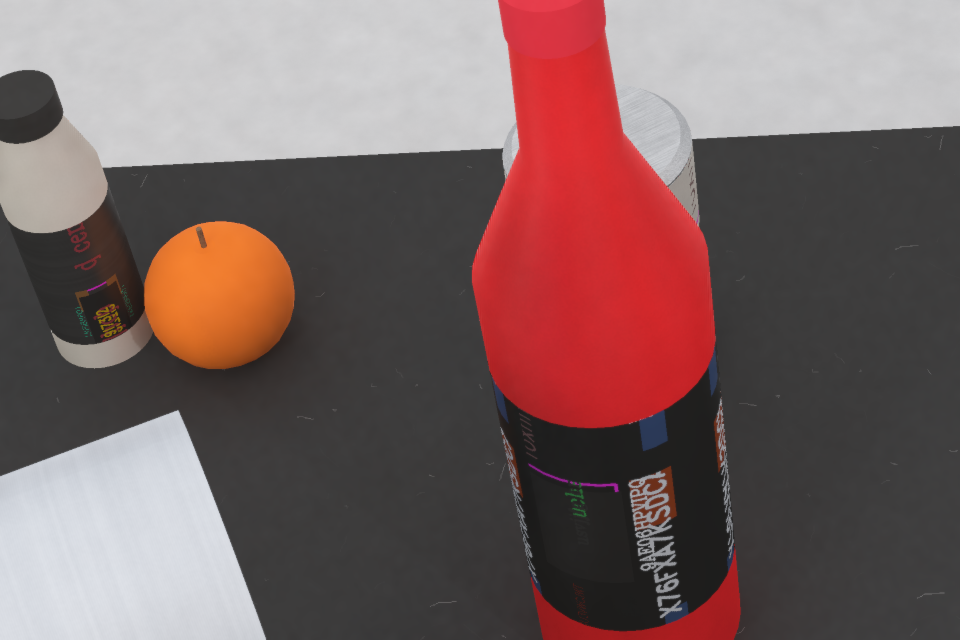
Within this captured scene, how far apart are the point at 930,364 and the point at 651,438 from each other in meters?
0.230

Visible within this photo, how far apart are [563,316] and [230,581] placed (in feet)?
0.634

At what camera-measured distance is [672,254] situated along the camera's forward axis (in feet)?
2.306

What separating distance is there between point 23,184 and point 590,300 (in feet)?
1.033

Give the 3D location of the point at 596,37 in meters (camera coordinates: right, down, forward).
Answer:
(0.033, -0.081, 0.649)

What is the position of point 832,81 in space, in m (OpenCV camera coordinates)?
(0.323, -0.218, 2.085)

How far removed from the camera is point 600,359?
70.4cm

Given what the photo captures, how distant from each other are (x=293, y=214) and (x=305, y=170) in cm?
3.0

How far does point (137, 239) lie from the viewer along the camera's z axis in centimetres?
104.4

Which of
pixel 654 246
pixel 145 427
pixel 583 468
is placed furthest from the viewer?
pixel 583 468

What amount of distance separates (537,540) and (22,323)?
325mm

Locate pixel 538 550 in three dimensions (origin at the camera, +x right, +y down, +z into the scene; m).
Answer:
(0.020, 0.081, 0.797)

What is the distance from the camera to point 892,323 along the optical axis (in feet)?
3.097

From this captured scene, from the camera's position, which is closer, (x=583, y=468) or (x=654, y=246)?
(x=654, y=246)

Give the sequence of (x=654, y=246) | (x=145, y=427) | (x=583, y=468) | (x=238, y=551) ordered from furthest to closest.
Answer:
(x=238, y=551), (x=583, y=468), (x=654, y=246), (x=145, y=427)

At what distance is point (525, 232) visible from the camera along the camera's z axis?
2.277 ft

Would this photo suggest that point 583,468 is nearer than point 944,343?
Yes

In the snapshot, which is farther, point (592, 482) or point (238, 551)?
point (238, 551)

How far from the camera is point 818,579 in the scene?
2.819 feet

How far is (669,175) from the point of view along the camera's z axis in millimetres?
866

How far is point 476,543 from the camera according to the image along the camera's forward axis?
2.932ft

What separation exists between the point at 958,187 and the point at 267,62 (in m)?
1.307

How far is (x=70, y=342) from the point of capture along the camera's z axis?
0.981m
